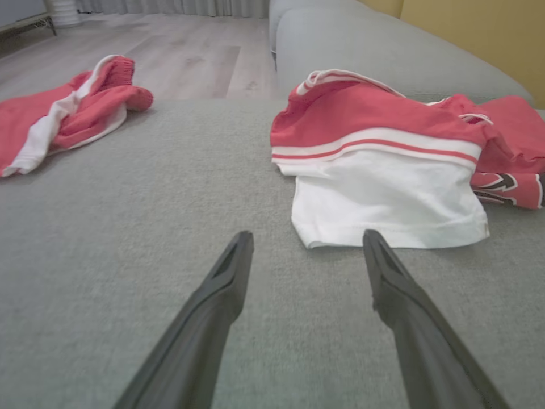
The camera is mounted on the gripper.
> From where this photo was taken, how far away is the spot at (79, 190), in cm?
23.1 cm
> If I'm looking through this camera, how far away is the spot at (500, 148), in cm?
17.1 cm
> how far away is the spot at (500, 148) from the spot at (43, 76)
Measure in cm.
209.3 cm
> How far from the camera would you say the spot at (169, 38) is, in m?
2.314 m
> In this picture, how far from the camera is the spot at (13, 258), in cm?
18.6 cm
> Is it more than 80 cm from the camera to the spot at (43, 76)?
yes
